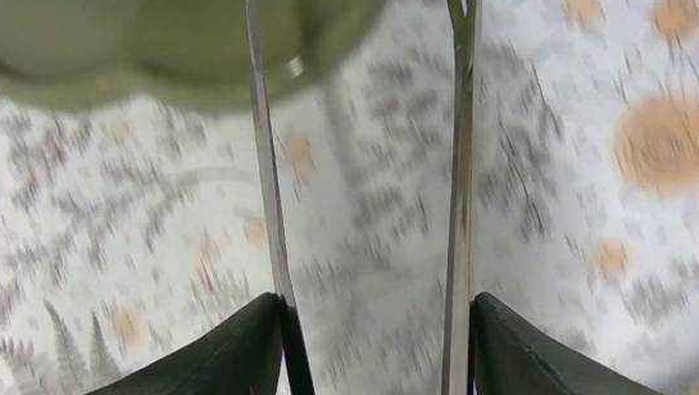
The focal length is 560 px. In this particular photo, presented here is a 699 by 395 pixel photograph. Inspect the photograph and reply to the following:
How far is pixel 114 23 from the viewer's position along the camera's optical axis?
28.1cm

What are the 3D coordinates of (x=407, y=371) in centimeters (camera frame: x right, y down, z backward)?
(2.4, 7.3, -22.7)

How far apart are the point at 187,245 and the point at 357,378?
0.101 m

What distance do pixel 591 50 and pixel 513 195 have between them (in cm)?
7.0

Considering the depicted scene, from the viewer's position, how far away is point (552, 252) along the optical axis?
0.221m

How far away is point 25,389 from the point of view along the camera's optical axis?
271mm

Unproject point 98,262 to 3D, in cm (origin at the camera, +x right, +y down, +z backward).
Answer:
(-12.2, 3.2, -27.3)

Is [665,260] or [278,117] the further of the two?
[278,117]

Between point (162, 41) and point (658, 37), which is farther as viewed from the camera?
point (162, 41)

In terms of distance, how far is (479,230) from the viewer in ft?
0.756

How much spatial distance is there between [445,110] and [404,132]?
2.0 centimetres

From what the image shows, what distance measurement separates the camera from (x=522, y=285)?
22.2 centimetres

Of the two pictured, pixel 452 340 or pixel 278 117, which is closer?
pixel 452 340

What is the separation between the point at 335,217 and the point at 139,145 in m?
0.107

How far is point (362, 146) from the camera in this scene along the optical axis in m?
0.250

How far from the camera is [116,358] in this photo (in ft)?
0.858

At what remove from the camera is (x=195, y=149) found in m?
0.271

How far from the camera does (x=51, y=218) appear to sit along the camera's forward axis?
28.4 cm

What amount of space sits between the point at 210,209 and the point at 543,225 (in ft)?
0.490

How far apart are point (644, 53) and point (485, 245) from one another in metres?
0.103

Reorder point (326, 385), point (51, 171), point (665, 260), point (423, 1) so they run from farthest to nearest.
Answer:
point (51, 171)
point (423, 1)
point (326, 385)
point (665, 260)

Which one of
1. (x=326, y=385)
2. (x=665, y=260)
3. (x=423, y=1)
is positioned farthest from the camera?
(x=423, y=1)

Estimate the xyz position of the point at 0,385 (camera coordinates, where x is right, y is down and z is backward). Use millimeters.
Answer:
(-172, 93, -274)
